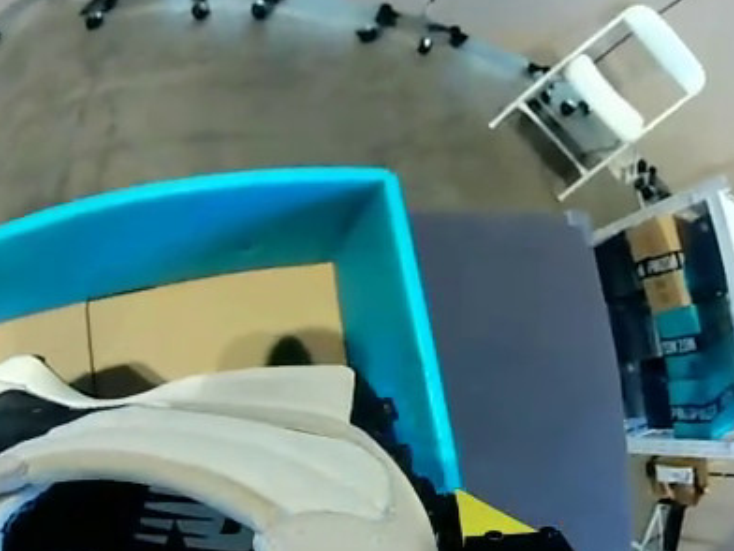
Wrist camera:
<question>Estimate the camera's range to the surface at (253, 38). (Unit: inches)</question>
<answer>53 inches.</answer>
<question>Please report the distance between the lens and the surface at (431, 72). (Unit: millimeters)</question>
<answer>1540 millimeters.</answer>
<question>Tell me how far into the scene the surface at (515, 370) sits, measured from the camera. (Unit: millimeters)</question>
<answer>352 millimeters.</answer>
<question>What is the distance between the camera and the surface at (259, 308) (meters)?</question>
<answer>0.30 meters.</answer>
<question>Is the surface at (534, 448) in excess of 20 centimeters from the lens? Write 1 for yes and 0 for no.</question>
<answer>1</answer>
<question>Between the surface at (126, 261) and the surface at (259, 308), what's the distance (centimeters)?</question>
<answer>11 centimeters.</answer>
